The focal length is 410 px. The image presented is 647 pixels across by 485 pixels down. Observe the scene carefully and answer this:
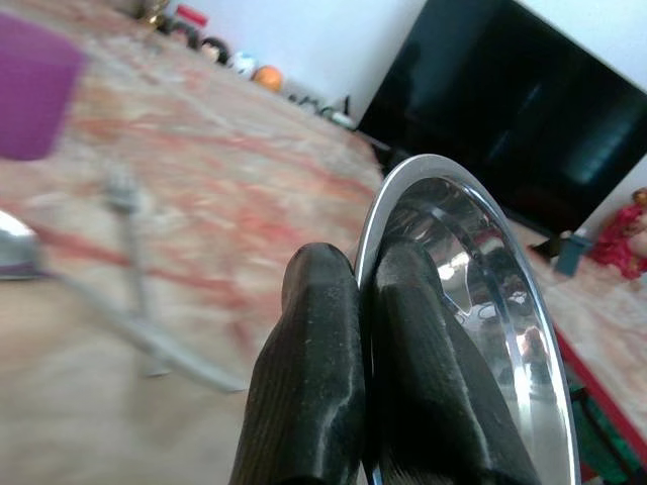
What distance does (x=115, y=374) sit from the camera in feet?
0.648

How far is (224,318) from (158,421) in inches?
3.39

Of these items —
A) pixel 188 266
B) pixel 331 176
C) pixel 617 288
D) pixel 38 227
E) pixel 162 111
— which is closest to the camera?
pixel 38 227

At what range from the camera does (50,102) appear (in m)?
0.275

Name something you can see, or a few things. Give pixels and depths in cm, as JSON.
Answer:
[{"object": "tabletop", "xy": [191, 183], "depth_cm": 40.2}]

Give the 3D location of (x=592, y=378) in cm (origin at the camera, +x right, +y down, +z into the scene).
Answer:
(32.1, 16.5, 49.6)

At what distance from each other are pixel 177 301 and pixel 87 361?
0.068 m

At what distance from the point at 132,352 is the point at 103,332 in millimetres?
19

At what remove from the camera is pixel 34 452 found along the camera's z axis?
0.515 ft

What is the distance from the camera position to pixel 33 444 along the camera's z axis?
6.26 inches

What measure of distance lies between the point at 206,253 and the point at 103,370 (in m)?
0.135

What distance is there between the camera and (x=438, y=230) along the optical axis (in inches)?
6.85

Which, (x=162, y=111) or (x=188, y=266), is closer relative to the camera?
(x=188, y=266)

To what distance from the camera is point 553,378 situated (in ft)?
0.605

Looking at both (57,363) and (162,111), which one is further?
(162,111)

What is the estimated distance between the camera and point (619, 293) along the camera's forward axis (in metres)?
0.958

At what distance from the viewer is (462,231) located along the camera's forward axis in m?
0.181

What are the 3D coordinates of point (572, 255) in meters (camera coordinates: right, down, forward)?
(0.512, 0.026, 0.856)
